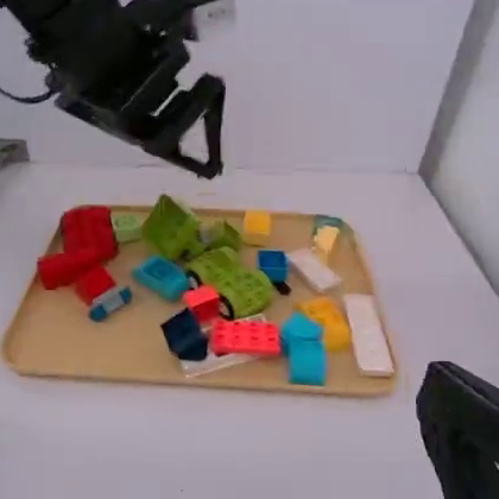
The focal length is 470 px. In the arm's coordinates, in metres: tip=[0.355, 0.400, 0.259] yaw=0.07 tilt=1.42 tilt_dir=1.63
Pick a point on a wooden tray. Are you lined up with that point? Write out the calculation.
Wooden tray: pixel (50, 339)
Where the gripper would land, going straight down: below the picture
Offset right in the picture ≈ -0.139 m
Offset up in the picture ≈ 0.254 m
Picture right, in the arm's axes = (cos(yaw), sin(yaw)) = (cos(0.07), sin(0.07)) = (0.998, 0.070)
Picture up, in the arm's axes = (-sin(yaw), cos(yaw)) = (-0.070, 0.998)
Move = offset right × picture right + offset up × picture up = -0.139 × (0.998, 0.070) + 0.254 × (-0.070, 0.998) = (-0.157, 0.244) m
Goal = tip + move = (0.355, 0.400) + (-0.157, 0.244) = (0.198, 0.644) m
Length of the move = √((-0.157)² + 0.244²) = 0.290 m
Lined up (within 0.02 m)? 0.290 ≥ 0.02, so no
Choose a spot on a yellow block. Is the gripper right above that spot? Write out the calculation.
Yellow block: pixel (322, 309)
Where the gripper would land, going straight down: below the picture
Offset right in the picture ≈ 0.136 m
Offset up in the picture ≈ 0.282 m
Picture right, in the arm's axes = (cos(yaw), sin(yaw)) = (cos(0.07), sin(0.07)) = (0.998, 0.070)
Picture up, in the arm's axes = (-sin(yaw), cos(yaw)) = (-0.070, 0.998)
Move = offset right × picture right + offset up × picture up = 0.136 × (0.998, 0.070) + 0.282 × (-0.070, 0.998) = (0.116, 0.291) m
Goal = tip + move = (0.355, 0.400) + (0.116, 0.291) = (0.471, 0.691) m
Length of the move = √(0.116² + 0.291²) = 0.313 m
Lined up (within 0.02 m)? 0.313 ≥ 0.02, so no
